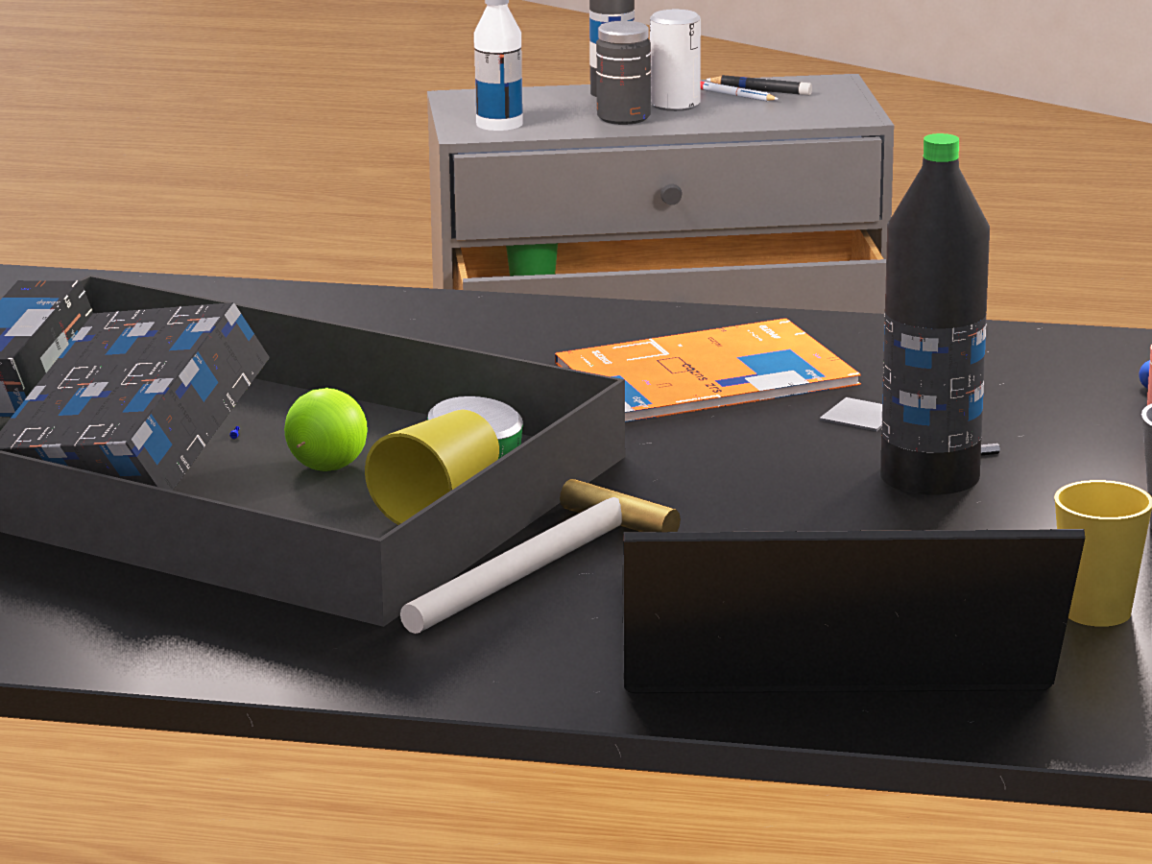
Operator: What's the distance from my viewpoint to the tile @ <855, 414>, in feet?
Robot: 9.6 ft
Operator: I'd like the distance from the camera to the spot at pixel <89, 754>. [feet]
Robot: 12.8 ft
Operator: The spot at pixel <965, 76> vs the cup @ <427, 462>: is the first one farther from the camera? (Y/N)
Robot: Y
